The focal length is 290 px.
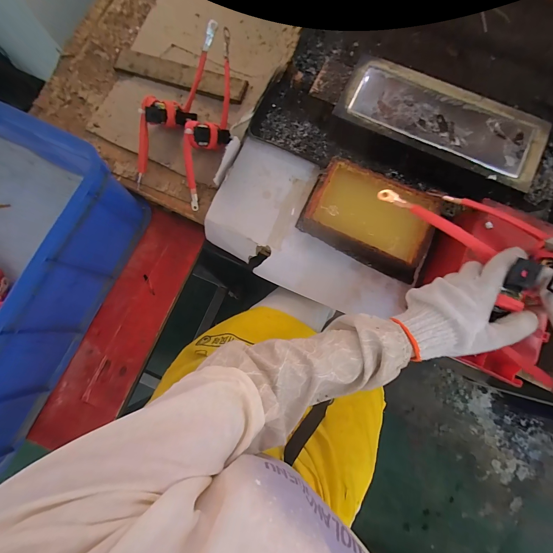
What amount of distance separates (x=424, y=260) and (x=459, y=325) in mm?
242

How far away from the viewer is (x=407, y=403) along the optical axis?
3.964 feet

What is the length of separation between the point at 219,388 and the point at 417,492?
1.32 metres

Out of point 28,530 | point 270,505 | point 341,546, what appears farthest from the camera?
point 341,546

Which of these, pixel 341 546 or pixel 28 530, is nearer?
pixel 28 530

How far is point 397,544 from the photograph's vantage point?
43.81 inches

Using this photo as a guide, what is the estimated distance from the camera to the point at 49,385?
563 millimetres

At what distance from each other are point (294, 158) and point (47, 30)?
118.9 centimetres

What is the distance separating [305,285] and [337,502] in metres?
0.34

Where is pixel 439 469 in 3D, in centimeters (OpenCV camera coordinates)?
(65.2, 77.4, 117.0)

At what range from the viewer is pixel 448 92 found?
503 mm

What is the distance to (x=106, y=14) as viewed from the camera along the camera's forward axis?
0.66 metres

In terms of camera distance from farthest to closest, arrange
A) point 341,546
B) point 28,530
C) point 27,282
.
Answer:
point 27,282 > point 341,546 > point 28,530

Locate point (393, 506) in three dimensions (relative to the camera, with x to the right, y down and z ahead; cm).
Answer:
(45.5, 89.8, 113.7)

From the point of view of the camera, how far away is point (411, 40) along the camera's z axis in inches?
24.81

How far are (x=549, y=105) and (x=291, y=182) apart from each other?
53.4 centimetres

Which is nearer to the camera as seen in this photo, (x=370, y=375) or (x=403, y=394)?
(x=370, y=375)

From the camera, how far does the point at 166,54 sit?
0.65 metres

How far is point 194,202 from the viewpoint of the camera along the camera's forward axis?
0.58 m

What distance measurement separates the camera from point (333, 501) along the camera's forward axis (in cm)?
43.3

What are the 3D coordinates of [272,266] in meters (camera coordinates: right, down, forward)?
(-0.008, -0.018, 0.545)

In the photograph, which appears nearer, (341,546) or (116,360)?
(341,546)

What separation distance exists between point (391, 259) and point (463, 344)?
0.18 m
